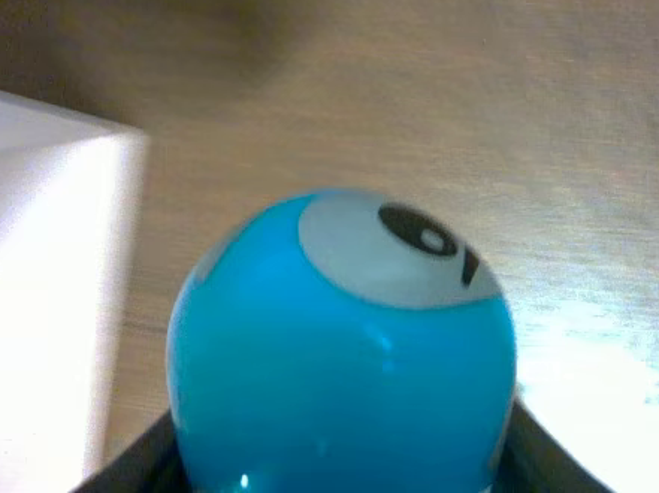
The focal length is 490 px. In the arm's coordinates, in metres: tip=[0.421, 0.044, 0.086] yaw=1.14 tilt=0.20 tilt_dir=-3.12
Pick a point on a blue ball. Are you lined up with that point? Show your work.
Blue ball: at (342, 351)
Where the gripper would land: (353, 253)
Gap right in the image ≈ 0.004 m
Gap up in the image ≈ 0.025 m (measured parallel to the ground, though from here the point appears below the landing spot)
Image right, in the arm's axes = (cos(yaw), sin(yaw)) = (cos(1.14), sin(1.14)) = (0.418, 0.909)
Image up, in the arm's axes = (-sin(yaw), cos(yaw)) = (-0.909, 0.418)
Move = gap right * image right + gap up * image up = 0.004 * (0.418, 0.909) + 0.025 * (-0.909, 0.418) = (-0.021, 0.014) m
New position = tip + move = (0.421, 0.044) + (-0.021, 0.014) = (0.400, 0.058) m
Length of the move = sqrt((-0.021)^2 + 0.014^2) = 0.025 m
Lined up (within 0.02 m)? 0.025 >= 0.02, so no
